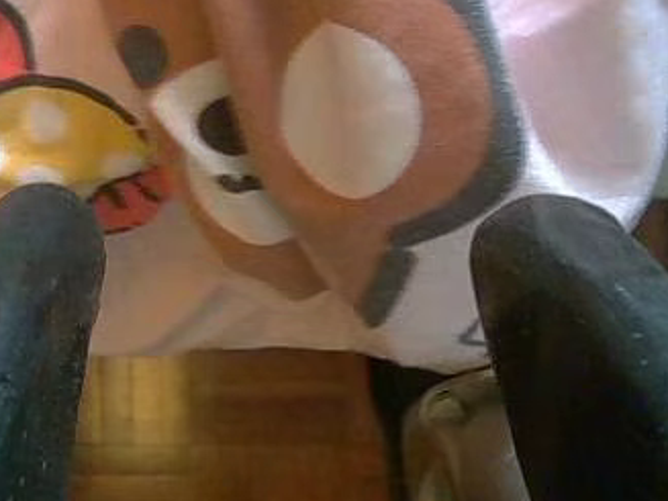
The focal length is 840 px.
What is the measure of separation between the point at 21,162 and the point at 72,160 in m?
0.01

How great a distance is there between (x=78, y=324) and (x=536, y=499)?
0.05m

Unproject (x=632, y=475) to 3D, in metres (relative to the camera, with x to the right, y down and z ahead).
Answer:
(0.024, 0.018, 0.071)

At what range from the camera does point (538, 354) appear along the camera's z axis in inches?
3.52

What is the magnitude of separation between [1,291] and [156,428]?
0.67m

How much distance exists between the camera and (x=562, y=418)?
0.276 ft

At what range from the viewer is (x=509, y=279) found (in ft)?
0.31

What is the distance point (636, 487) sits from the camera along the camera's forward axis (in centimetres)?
7.1

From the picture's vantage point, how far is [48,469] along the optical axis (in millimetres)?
72

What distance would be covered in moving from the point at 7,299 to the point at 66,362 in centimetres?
1.3

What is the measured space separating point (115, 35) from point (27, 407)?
4.71 inches

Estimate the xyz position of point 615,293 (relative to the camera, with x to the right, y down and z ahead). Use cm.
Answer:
(2.5, 0.4, 7.9)

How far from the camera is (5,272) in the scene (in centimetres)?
7.3

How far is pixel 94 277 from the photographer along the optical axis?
0.10m

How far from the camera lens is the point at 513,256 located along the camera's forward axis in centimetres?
9.6

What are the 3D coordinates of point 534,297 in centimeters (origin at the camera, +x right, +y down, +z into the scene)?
(2.1, 0.5, 9.0)

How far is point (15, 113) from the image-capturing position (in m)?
0.20
